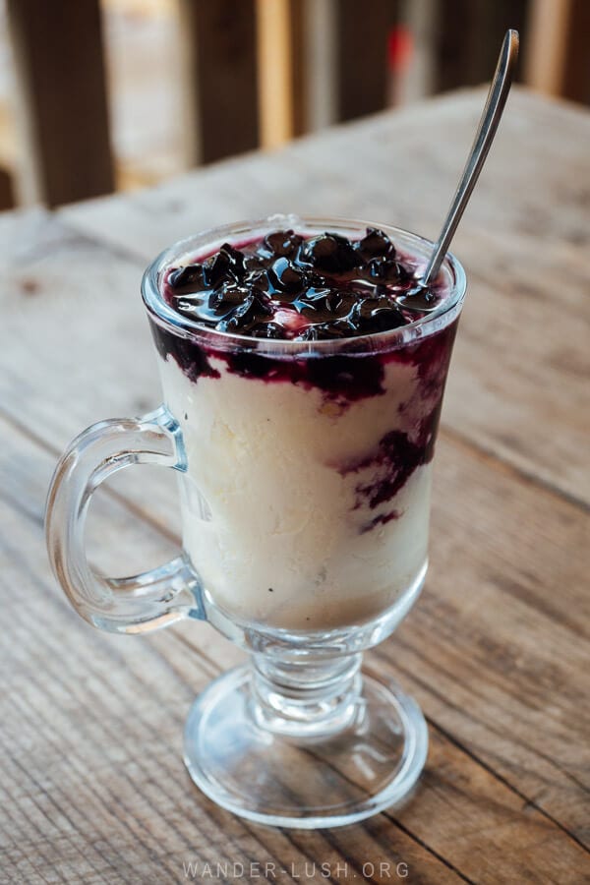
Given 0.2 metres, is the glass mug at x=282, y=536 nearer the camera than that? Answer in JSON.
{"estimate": false}
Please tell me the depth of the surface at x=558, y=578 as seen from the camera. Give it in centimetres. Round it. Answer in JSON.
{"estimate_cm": 50}
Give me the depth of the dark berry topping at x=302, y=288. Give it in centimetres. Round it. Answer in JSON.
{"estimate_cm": 40}
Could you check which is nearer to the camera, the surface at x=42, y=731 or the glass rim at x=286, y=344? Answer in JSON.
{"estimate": "glass rim at x=286, y=344"}
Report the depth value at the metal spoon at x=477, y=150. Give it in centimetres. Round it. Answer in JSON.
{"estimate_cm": 40}
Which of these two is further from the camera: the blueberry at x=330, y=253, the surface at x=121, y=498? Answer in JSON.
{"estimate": "surface at x=121, y=498"}
